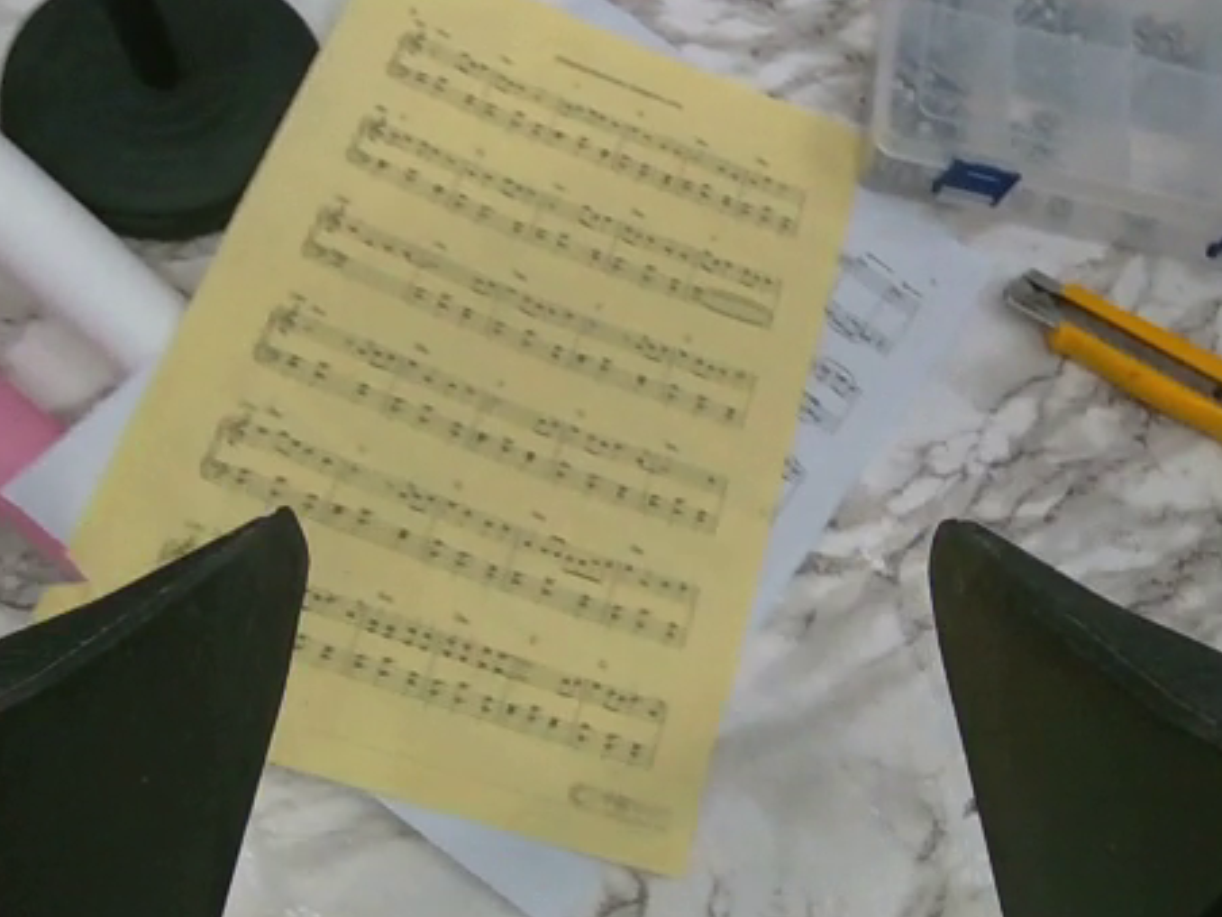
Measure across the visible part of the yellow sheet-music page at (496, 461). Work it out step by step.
True size ~ 29.8 cm
Opposite edges: (336, 782), (694, 69)
Size in pixels = sqrt((694 - 336)**2 + (782 - 69)**2) = 798 px
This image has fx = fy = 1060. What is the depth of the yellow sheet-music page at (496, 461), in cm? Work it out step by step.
Depth = focal length * true size / size in pixels = 1060 * 29.8 / 798 = 39.6 cm
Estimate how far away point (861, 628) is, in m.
0.378
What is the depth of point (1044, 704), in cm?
10.6
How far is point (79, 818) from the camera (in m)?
0.092
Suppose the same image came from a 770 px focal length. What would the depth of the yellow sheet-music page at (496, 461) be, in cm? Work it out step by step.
Depth = focal length * true size / size in pixels = 770 * 29.8 / 798 = 28.8 cm
